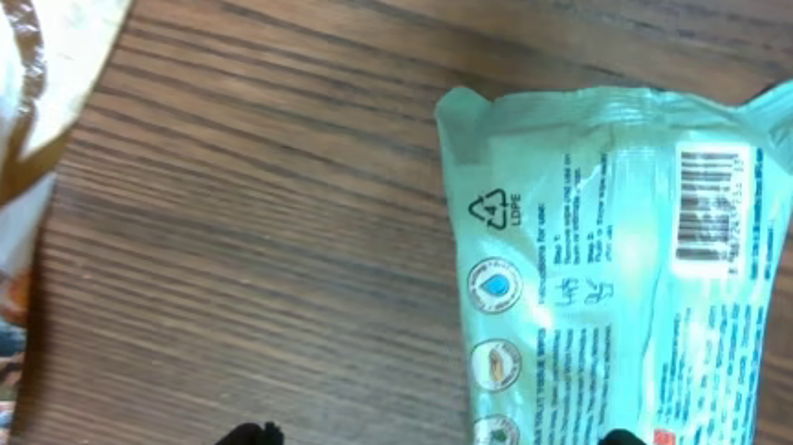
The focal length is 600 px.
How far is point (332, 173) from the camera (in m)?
0.154
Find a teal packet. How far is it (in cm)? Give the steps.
Pixel: (619, 279)
Edges: (461, 331), (765, 324)
Apparent size = √((765 - 461)² + (331 - 324)²) = 304 px
Real size ≈ 7.7 cm
Distance = focal length × real size / apparent size = 600 × 7.7 / 304 = 15.2 cm
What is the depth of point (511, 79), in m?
0.144
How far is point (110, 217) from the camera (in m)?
0.163
